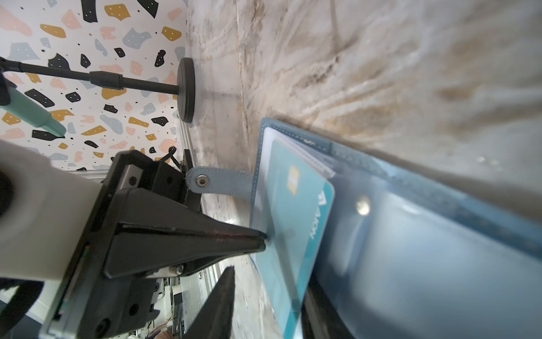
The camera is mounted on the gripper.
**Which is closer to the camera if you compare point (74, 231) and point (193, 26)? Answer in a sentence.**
For point (74, 231) versus point (193, 26), closer to the camera is point (74, 231).

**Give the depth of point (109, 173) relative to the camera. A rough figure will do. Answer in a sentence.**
From the look of it, point (109, 173) is 12 cm from the camera.

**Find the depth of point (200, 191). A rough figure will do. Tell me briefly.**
Point (200, 191) lies at roughly 14 cm from the camera.

